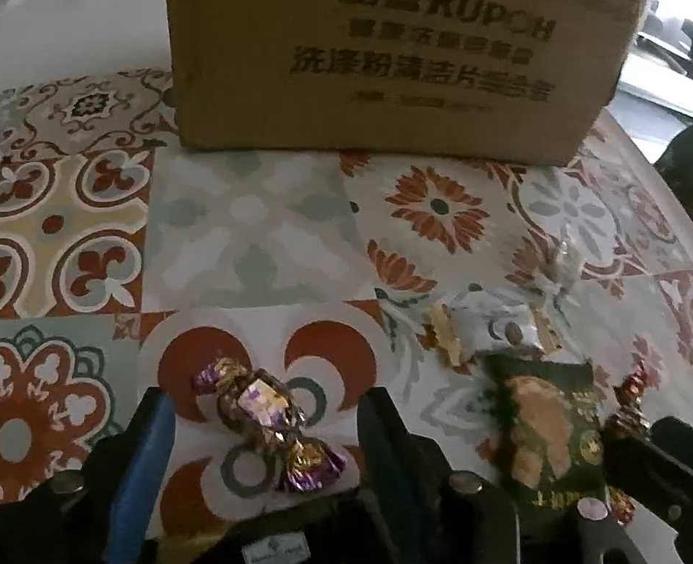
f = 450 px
Between point (405,45) and point (548,117), the one closer to the camera is point (405,45).
Between point (70,147) and point (168,93), the one closer to the camera is point (70,147).
Between point (413,167) and point (162,314), the one closer to the camera is point (162,314).
Point (147,134) is at a depth of 21.1cm.
